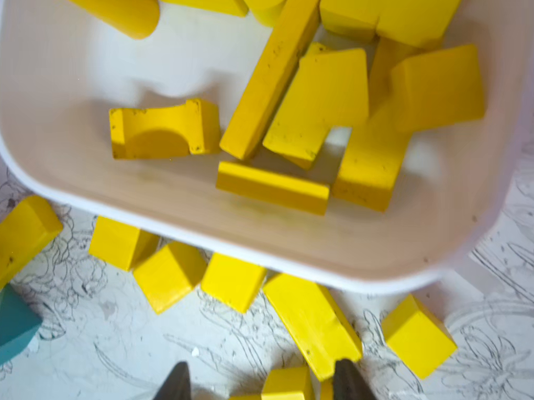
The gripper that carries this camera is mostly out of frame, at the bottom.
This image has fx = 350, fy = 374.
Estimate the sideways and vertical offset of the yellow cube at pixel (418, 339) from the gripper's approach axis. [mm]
79 to the right; 60 down

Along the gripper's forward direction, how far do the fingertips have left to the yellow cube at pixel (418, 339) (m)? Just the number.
0.07

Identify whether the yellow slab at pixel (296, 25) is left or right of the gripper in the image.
right

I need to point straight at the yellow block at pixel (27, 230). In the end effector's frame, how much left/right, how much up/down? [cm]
16 to the left; 5 down

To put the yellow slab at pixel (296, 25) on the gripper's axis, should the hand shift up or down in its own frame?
up

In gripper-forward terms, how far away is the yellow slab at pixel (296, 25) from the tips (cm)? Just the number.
13

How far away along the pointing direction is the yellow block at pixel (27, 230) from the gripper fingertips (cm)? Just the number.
14

